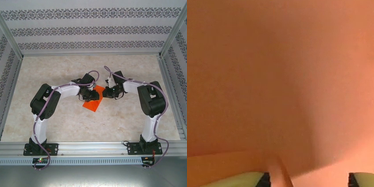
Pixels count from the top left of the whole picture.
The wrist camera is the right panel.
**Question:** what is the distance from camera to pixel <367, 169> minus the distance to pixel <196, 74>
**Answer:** 3.8 centimetres

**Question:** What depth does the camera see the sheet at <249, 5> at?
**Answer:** 7.6 centimetres

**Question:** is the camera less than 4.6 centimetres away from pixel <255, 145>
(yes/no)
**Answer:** no

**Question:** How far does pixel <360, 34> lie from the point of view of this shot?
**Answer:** 9.4 centimetres

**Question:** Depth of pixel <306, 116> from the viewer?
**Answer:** 9.5 centimetres

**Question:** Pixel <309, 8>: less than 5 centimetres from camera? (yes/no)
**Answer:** no

